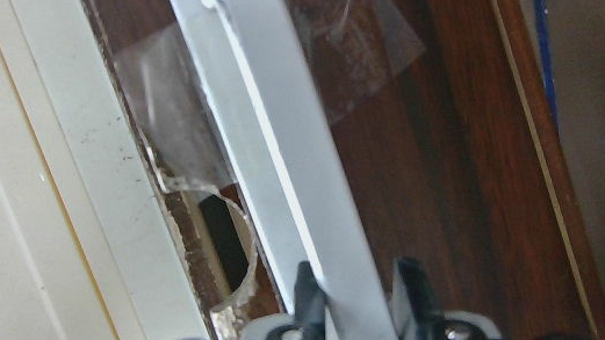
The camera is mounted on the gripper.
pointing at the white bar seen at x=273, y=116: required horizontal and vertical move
left 23 mm, up 51 mm

